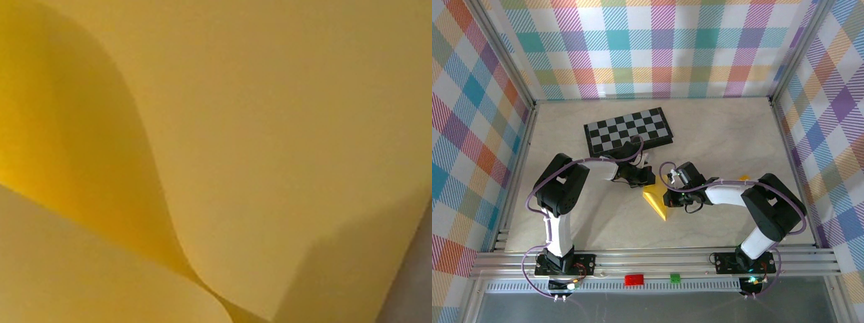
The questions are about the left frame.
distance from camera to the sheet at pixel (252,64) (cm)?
About 8.6 cm
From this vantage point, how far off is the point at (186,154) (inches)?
About 3.7 in
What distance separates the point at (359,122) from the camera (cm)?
About 7.9 cm
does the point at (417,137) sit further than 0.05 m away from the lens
Yes
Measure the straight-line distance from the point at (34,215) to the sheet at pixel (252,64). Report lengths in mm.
About 56 mm
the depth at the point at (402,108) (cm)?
About 7.5 cm
